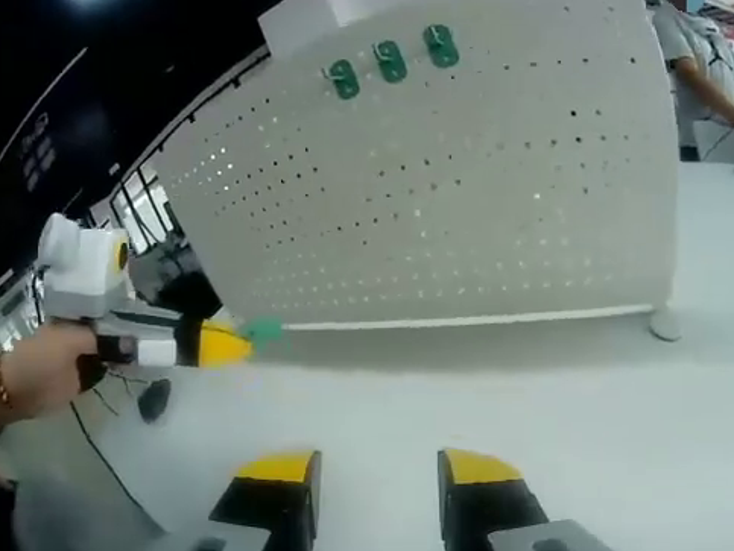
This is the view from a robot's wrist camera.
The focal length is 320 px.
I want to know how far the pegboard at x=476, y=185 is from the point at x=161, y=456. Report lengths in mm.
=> 546 mm
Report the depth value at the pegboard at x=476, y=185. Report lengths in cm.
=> 30.7 cm
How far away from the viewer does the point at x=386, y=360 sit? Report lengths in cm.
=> 39.2 cm
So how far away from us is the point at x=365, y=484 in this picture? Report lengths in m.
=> 0.245 m
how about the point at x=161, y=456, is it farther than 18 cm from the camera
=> yes
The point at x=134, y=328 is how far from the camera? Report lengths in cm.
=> 20.5 cm
